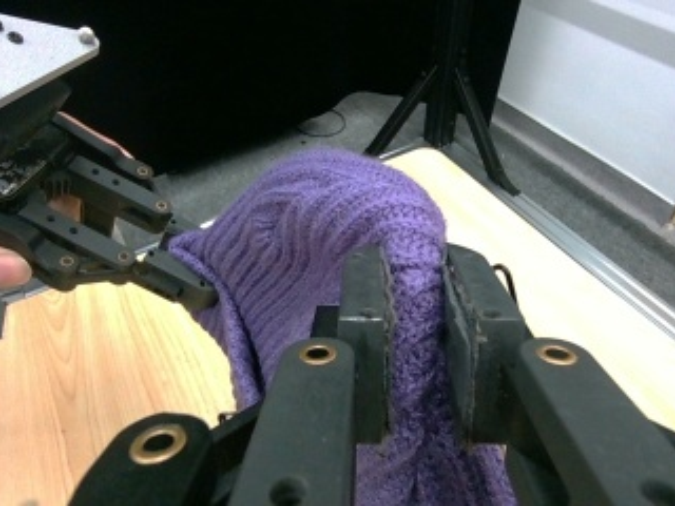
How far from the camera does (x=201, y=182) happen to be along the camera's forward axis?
1568 mm

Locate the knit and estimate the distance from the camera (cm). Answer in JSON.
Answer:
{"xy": [412, 317], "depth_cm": 9.3}

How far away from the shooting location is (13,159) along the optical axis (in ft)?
0.669

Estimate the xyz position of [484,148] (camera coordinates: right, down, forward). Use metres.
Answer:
(0.451, -0.320, 1.373)

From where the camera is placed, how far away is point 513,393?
0.070m

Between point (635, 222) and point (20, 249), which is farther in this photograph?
point (635, 222)

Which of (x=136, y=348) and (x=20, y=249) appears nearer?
(x=20, y=249)

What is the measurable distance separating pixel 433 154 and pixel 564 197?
98.7cm

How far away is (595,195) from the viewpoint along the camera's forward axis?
1378mm

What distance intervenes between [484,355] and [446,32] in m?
1.369

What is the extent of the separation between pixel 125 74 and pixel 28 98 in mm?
1271

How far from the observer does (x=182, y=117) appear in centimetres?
145.7

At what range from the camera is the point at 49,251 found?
203mm

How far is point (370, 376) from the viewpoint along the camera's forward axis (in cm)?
7.7

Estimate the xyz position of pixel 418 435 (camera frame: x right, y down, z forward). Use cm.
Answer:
(1.6, 3.6, 8.9)

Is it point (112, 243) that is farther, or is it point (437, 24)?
point (437, 24)

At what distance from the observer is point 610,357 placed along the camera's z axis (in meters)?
0.381

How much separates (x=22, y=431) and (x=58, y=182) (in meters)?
0.261

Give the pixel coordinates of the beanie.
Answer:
(315, 235)
